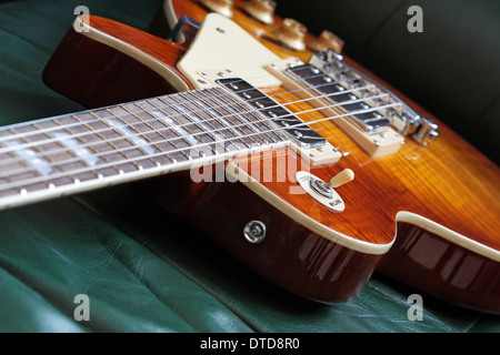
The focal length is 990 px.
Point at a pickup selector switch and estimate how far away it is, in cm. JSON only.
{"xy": [325, 188], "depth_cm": 53.8}
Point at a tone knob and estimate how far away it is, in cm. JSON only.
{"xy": [327, 42], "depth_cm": 77.5}
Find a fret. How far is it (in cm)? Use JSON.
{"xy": [171, 131], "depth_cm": 50.6}
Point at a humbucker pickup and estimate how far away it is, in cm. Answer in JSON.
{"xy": [275, 112], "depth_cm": 58.1}
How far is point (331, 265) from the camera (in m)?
0.52
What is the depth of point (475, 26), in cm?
75.0
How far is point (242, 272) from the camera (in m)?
0.55
